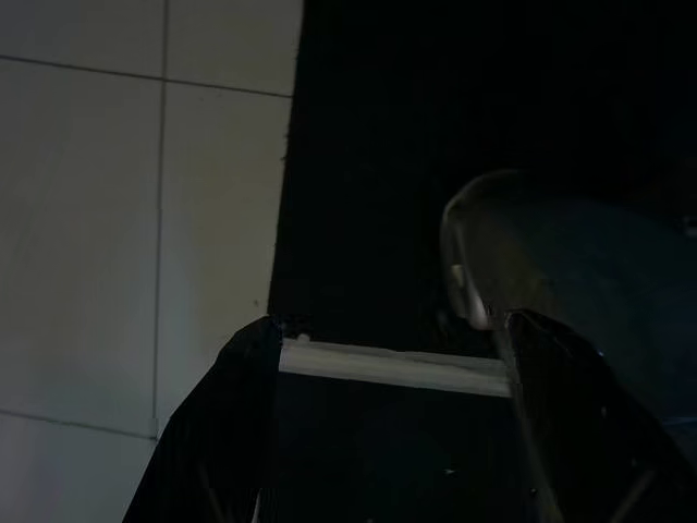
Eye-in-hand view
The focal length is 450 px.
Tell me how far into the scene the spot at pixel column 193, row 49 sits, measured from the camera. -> About 58.1 cm
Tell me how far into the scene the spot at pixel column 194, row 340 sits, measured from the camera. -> About 66.7 cm
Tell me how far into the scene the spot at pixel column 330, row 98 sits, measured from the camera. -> About 56.8 cm
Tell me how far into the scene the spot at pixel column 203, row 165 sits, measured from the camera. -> About 61.0 cm
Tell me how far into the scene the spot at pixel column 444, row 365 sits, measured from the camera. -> About 63.5 cm
